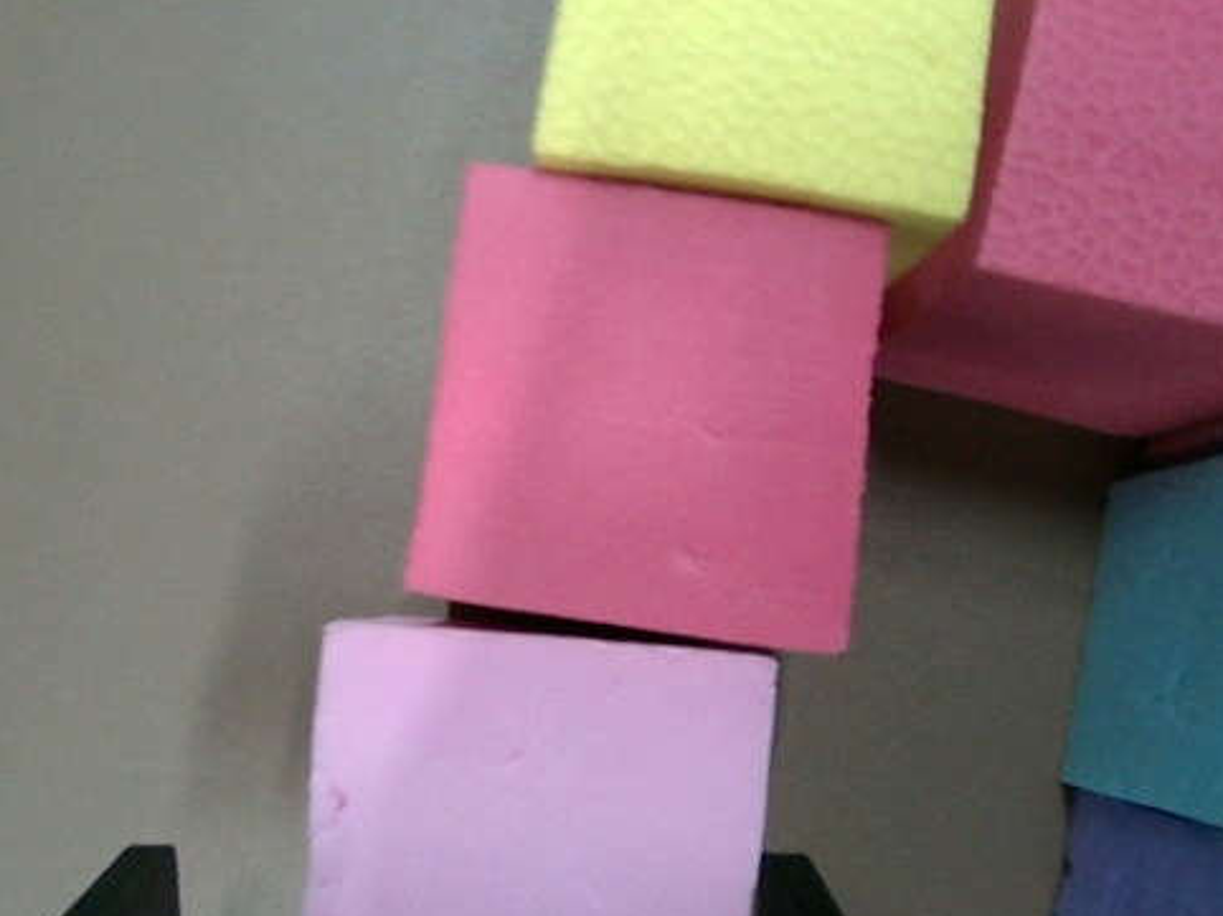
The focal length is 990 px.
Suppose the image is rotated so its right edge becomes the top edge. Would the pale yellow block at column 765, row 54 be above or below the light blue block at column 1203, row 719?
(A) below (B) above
(A) below
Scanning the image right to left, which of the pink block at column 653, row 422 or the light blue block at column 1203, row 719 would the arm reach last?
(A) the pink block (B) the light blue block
(A) the pink block
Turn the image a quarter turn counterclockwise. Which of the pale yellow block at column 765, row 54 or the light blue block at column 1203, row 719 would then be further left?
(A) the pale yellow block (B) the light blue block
(A) the pale yellow block
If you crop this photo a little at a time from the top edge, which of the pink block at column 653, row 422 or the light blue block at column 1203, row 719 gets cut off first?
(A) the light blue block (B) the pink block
(B) the pink block
